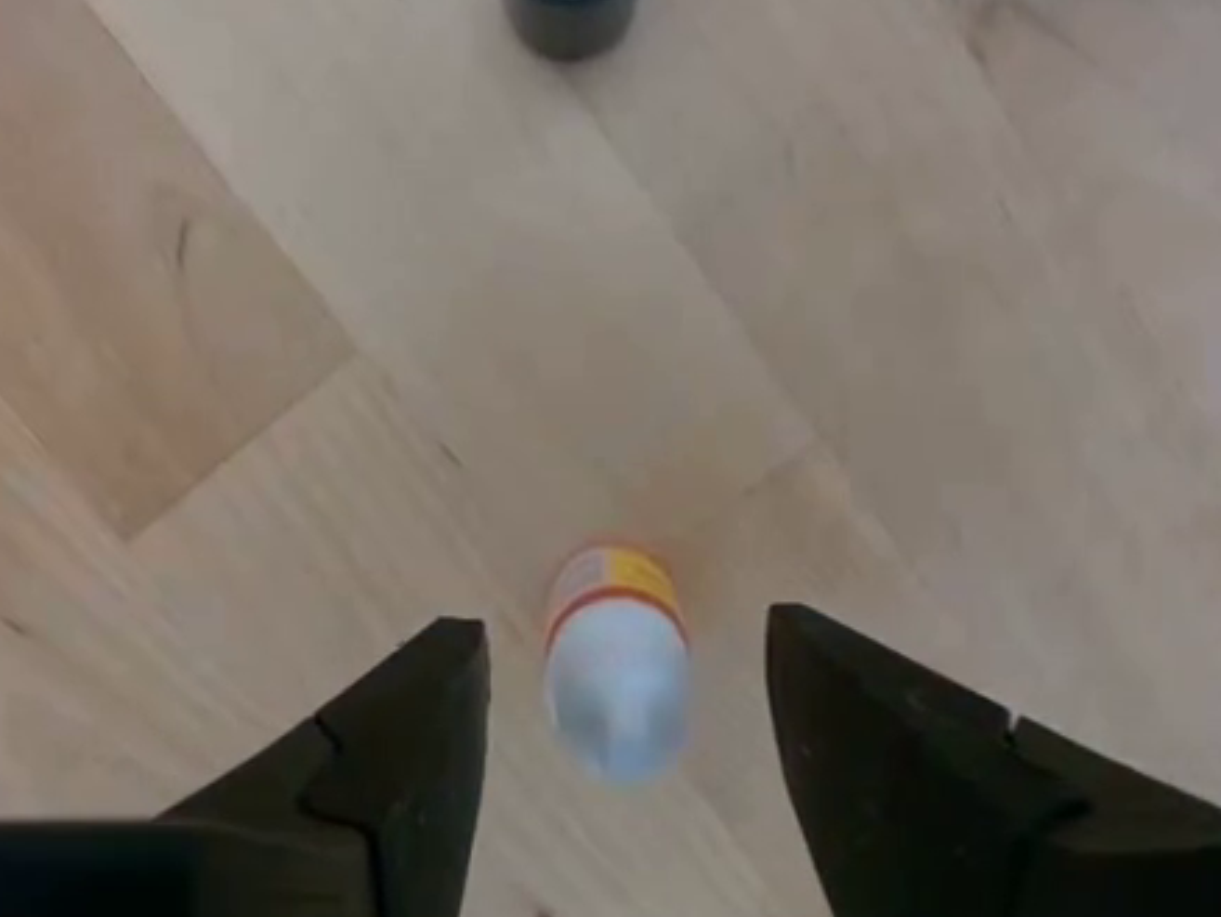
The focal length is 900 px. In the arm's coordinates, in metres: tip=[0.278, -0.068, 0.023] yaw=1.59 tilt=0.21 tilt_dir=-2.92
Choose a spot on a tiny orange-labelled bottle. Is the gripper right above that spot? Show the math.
Tiny orange-labelled bottle: at (617, 656)
Going straight down, the gripper lands at: (630, 637)
Gap right in the picture ≈ -0.002 m
Gap up in the picture ≈ 0.000 m
Picture right, in the arm's axes = (cos(yaw), sin(yaw)) = (cos(1.59), sin(1.59)) = (-0.019, 1.000)
Picture up, in the arm's axes = (-sin(yaw), cos(yaw)) = (-1.000, -0.019)
Move = gap right * picture right + gap up * picture up = -0.002 * (-0.019, 1.000) + 0.000 * (-1.000, -0.019) = (0.000, -0.002) m
New position = tip + move = (0.278, -0.068) + (0.000, -0.002) = (0.278, -0.070) m
Length of the move = sqrt(0.000^2 + (-0.002)^2) = 0.002 m
Lined up (within 0.02 m)? 0.002 < 0.02, so yes
